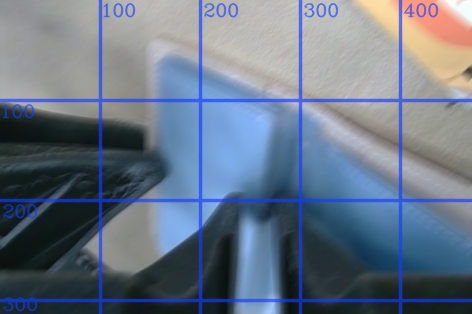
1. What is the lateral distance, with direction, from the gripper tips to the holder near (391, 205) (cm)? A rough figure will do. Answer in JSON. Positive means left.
{"left_cm": -4}
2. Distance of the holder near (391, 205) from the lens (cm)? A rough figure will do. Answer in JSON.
{"result_cm": 11}
